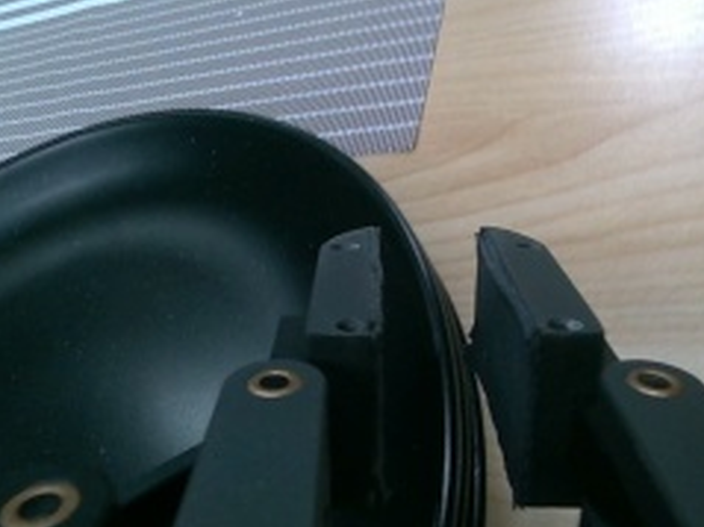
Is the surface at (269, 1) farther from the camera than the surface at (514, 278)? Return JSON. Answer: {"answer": true}
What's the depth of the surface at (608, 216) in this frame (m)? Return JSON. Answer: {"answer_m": 0.176}
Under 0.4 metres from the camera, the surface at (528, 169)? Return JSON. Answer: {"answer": true}
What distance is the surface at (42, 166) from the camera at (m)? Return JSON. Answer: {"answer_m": 0.207}
